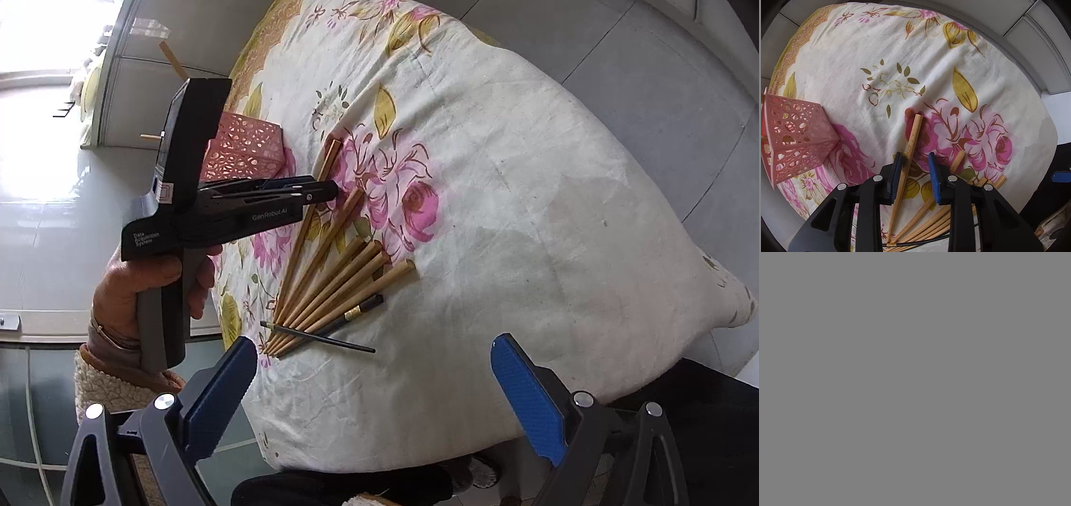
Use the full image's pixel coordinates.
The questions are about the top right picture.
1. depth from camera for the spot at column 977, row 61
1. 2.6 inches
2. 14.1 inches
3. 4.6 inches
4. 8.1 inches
3. 4.6 inches
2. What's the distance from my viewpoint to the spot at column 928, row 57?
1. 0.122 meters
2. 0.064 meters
1. 0.122 meters
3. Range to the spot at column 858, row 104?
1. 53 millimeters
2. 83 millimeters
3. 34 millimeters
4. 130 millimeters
4. 130 millimeters
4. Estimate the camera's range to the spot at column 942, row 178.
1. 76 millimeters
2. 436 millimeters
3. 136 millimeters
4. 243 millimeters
1. 76 millimeters
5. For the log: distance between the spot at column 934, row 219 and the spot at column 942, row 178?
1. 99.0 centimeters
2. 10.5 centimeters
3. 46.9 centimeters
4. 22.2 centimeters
2. 10.5 centimeters
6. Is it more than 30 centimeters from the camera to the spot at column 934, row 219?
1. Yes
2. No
2. No
